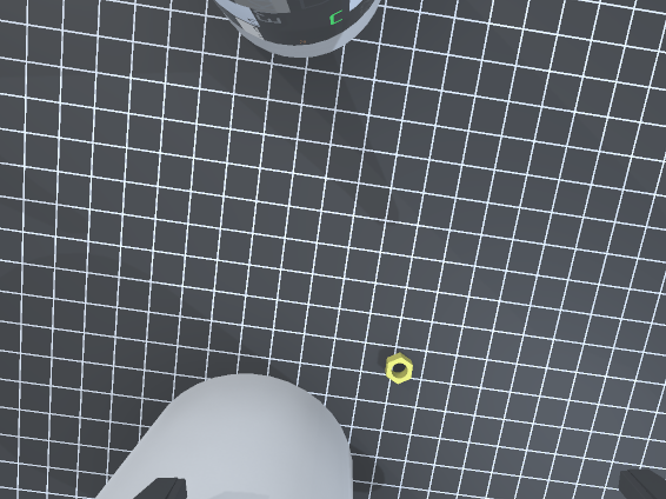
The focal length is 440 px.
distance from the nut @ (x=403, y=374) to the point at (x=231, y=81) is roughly 0.126 m
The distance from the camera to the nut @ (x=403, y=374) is 0.170 m.
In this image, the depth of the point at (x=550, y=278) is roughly 0.165 m.
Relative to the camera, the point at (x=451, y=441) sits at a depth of 0.178 m.
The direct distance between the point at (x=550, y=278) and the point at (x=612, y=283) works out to 0.024 m.
